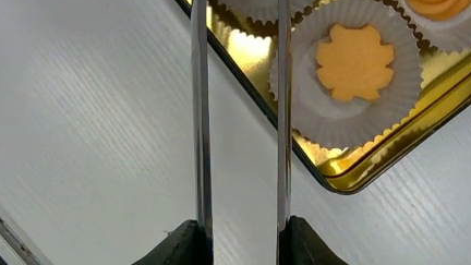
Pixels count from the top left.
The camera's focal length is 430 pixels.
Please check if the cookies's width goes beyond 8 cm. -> No.
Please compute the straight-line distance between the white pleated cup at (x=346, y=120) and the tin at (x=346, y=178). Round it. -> About 3 cm.
